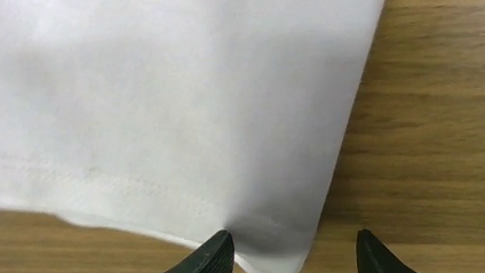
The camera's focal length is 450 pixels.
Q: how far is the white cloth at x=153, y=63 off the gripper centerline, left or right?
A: 3 centimetres left, approximately.
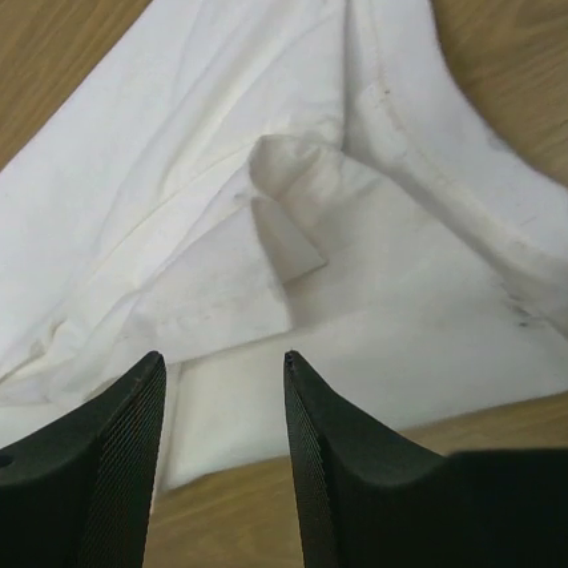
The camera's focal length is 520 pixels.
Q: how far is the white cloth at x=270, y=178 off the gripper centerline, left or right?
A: 2 centimetres right, approximately.
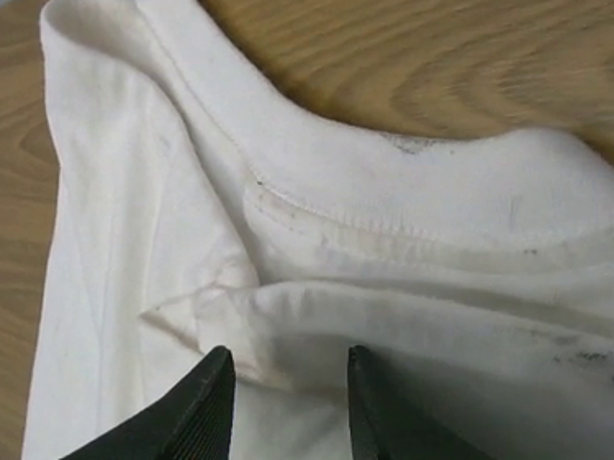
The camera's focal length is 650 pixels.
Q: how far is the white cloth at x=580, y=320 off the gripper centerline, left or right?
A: 5 centimetres right, approximately.
